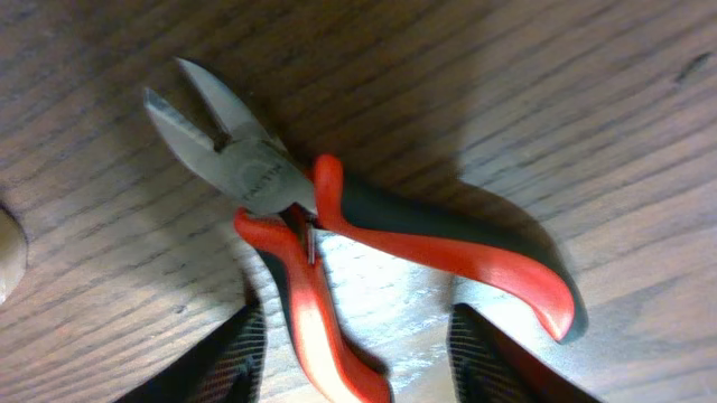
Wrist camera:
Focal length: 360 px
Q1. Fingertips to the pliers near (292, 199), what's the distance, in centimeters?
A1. around 4.7 cm

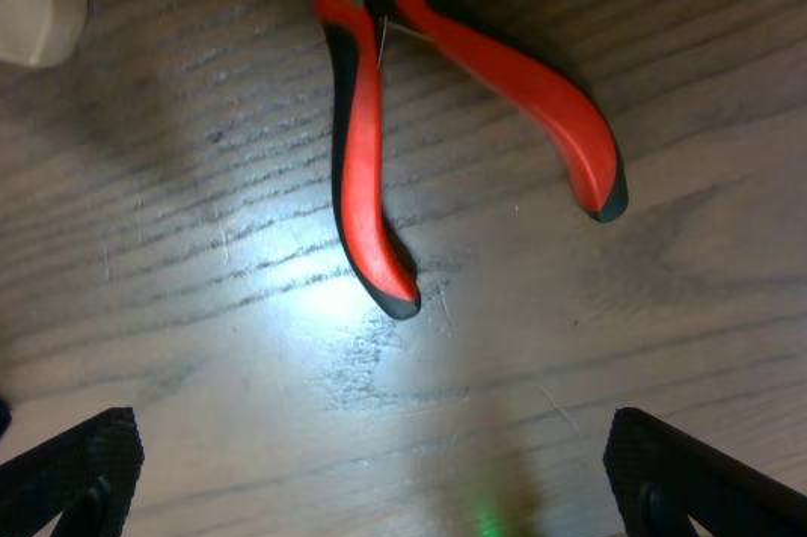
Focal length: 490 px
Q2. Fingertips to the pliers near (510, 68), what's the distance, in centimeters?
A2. around 8.4 cm

